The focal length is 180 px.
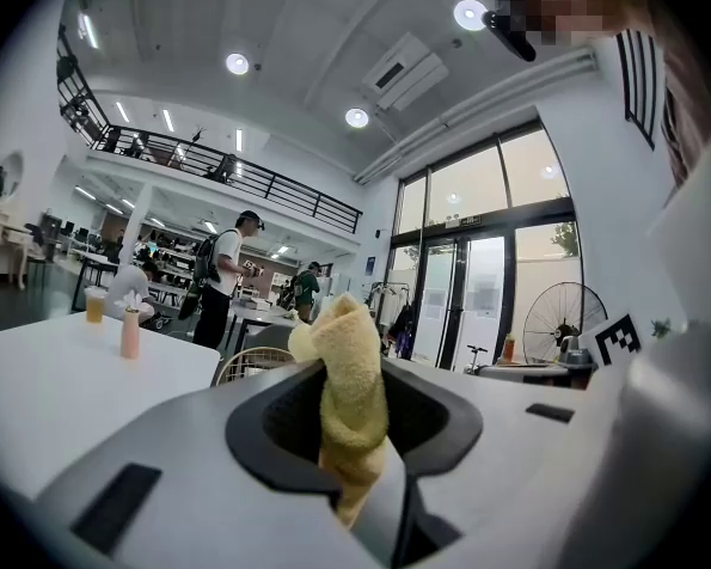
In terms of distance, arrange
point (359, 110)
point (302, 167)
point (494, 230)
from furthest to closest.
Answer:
point (302, 167) > point (359, 110) > point (494, 230)

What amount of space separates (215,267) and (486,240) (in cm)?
364.0

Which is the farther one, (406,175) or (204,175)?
(406,175)

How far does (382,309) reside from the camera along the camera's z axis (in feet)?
13.357

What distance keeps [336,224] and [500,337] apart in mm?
4581

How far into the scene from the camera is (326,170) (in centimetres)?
470.8

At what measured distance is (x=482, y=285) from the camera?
8.117 ft

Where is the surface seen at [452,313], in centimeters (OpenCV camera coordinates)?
(160.1, 50.2, 277.5)

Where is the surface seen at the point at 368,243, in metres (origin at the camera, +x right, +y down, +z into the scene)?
(0.356, -1.107, 4.706)

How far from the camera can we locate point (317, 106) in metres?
3.486

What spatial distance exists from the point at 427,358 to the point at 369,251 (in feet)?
9.341

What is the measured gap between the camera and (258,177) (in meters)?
3.652

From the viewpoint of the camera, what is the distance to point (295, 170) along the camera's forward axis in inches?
165.03

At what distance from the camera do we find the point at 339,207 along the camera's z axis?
4972 mm

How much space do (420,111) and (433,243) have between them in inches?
124.41

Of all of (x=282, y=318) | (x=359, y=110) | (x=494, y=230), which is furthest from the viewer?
(x=359, y=110)

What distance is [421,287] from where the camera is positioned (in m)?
3.427

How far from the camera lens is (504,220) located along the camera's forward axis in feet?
7.195

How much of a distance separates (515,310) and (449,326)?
41.36 inches

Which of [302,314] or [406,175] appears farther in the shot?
[406,175]

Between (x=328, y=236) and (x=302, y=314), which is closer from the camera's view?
(x=302, y=314)

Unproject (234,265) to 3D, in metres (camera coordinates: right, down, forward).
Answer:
(-1.102, -0.156, 1.443)

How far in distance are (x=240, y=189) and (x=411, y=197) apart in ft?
13.909
